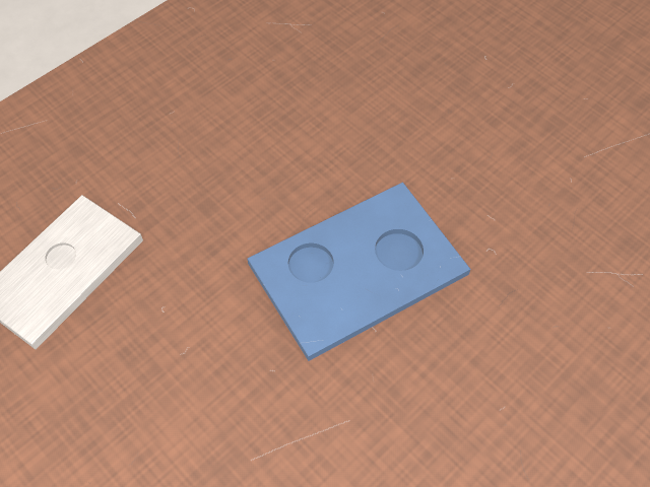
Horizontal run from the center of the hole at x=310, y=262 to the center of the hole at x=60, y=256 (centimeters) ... 18
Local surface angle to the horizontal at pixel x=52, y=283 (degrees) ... 0
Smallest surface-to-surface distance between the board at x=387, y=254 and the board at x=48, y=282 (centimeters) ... 8
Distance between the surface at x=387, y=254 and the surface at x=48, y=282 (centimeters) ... 25
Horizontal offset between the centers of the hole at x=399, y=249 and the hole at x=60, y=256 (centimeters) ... 25
